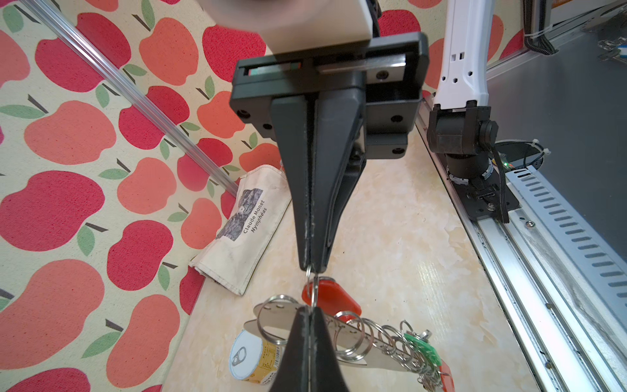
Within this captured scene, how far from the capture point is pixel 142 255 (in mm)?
614

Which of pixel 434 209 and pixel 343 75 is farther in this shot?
pixel 434 209

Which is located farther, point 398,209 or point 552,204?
point 398,209

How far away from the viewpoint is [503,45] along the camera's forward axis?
0.543 m

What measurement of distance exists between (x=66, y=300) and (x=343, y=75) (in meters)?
0.704

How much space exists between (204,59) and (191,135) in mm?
281

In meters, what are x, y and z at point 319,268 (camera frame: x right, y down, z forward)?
(0.005, 0.033, 0.102)

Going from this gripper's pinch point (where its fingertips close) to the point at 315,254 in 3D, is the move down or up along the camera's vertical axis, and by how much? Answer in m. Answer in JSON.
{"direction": "up", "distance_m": 0.024}

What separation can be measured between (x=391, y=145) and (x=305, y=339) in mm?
110

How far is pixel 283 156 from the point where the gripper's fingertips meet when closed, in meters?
0.069

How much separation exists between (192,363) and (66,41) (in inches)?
34.25

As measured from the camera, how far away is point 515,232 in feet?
1.075

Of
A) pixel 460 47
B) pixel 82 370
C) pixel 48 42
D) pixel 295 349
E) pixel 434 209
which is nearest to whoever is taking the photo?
pixel 295 349

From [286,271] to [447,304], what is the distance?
33.2cm

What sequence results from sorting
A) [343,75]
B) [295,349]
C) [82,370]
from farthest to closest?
[82,370]
[343,75]
[295,349]

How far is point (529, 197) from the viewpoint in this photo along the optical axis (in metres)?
0.346

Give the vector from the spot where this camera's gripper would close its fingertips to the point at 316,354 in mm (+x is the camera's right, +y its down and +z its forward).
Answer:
(3, -4, -27)

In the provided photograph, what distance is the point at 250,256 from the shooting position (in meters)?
0.592

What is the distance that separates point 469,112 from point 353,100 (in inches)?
12.31

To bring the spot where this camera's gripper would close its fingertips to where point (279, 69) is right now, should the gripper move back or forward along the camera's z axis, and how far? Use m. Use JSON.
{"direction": "forward", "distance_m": 0.021}

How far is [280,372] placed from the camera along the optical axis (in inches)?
2.45

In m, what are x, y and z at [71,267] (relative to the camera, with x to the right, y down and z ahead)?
(-0.533, 0.159, 0.492)

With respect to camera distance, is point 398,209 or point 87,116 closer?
point 398,209

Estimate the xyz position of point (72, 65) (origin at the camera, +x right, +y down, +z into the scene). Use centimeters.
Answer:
(-65.8, -32.9, 60.9)

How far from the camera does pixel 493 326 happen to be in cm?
28.1

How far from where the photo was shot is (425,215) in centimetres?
42.3

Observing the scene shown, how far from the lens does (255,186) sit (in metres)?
0.694
